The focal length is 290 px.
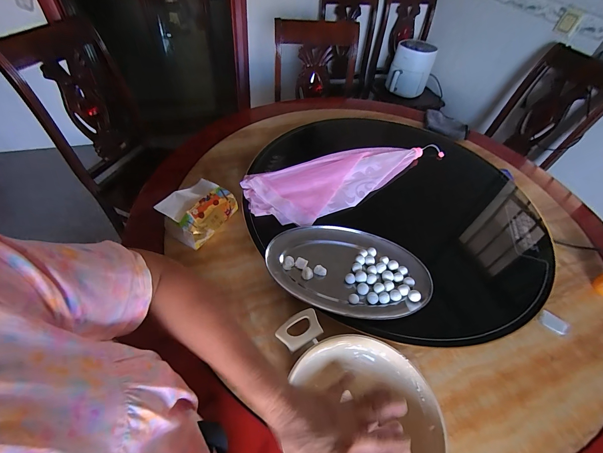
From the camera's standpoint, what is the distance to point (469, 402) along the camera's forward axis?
501 millimetres

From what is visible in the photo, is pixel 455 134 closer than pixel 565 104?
Yes

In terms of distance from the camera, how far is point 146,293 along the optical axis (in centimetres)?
29.1

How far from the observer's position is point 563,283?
2.223 feet

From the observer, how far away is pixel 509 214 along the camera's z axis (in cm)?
183.0

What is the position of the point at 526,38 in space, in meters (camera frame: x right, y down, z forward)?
(1.104, -0.921, 1.464)

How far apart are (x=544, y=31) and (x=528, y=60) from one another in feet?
0.399

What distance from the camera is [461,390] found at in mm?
512

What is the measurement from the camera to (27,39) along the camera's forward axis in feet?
3.085

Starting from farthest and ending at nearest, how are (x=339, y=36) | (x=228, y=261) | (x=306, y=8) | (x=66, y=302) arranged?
(x=306, y=8), (x=339, y=36), (x=228, y=261), (x=66, y=302)

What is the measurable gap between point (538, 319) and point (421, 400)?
1.232 feet

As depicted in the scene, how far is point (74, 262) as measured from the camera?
0.754 feet

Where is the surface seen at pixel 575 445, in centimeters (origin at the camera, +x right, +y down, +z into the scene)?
(44.5, 35.7, 47.3)

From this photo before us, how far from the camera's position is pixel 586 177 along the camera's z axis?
1.260m

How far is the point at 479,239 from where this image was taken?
6.518 ft

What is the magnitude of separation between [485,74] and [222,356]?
6.769 feet

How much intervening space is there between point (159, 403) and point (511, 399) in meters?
0.577

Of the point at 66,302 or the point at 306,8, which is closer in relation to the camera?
the point at 66,302

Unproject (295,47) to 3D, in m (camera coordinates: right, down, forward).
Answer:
(-0.031, -0.777, 1.266)

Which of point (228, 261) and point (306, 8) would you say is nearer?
point (228, 261)

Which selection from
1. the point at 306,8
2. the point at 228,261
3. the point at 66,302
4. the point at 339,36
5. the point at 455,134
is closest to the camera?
the point at 66,302

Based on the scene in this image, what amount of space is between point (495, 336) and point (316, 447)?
1.425 feet

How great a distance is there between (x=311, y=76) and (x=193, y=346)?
1.340 meters
